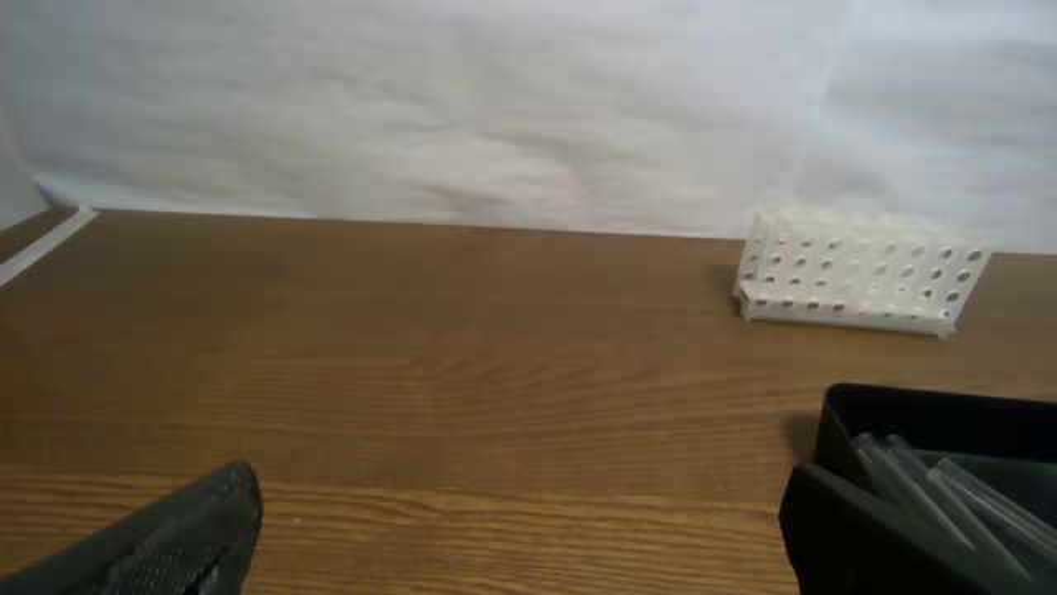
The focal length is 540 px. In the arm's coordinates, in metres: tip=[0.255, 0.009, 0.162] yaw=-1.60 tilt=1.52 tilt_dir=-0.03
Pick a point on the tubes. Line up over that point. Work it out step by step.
Tubes: pixel (948, 493)
Where the gripper would land: below the picture
Error right in the picture ≈ 0.250 m
Error up in the picture ≈ 0.152 m
Picture right, in the arm's axes = (cos(yaw), sin(yaw)) = (cos(-1.60), sin(-1.60)) = (-0.029, -1.000)
Picture up, in the arm's axes = (-sin(yaw), cos(yaw)) = (1.000, -0.029)
Move = error right * picture right + error up * picture up = 0.250 * (-0.029, -1.000) + 0.152 * (1.000, -0.029) = (0.145, -0.254) m
Target = tip + move = (0.255, 0.009) + (0.145, -0.254) = (0.400, -0.245) m
Length of the move = sqrt(0.145^2 + (-0.254)^2) = 0.292 m
Already lined up (within 0.02 m)? 0.292 >= 0.02, so no
